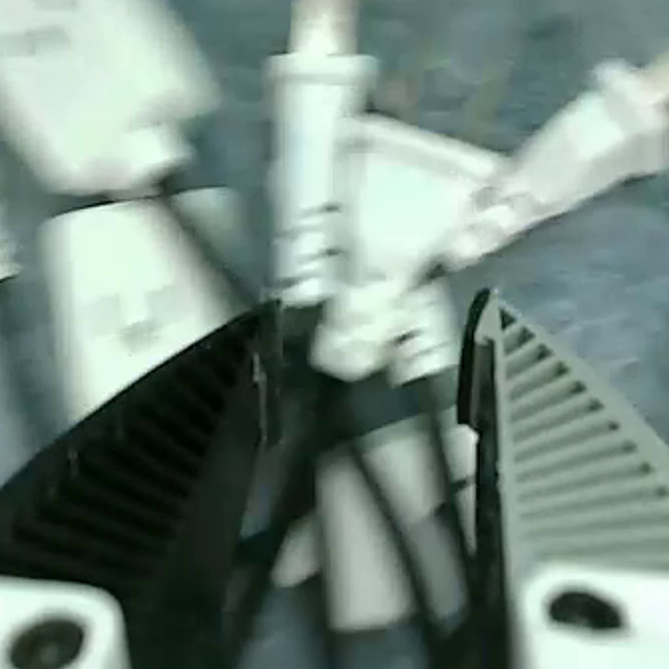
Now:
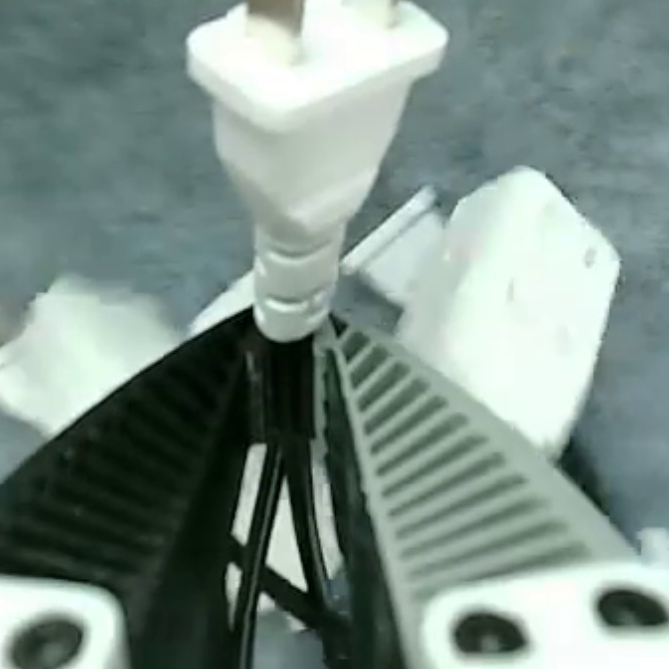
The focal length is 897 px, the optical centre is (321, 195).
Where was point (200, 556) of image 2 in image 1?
on the gripper
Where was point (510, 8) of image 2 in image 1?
out of view
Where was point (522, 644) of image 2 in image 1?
on the gripper
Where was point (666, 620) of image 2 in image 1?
on the gripper
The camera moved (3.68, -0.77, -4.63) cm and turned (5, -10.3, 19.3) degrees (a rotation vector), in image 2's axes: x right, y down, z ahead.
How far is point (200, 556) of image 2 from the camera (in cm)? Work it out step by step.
In image 1: it moves with the camera, so can't triangulate
Depth by eye ≈ 9.7 cm
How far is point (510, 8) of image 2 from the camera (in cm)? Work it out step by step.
In image 1: out of view, so can't triangulate
Depth by eye ≈ 17.7 cm
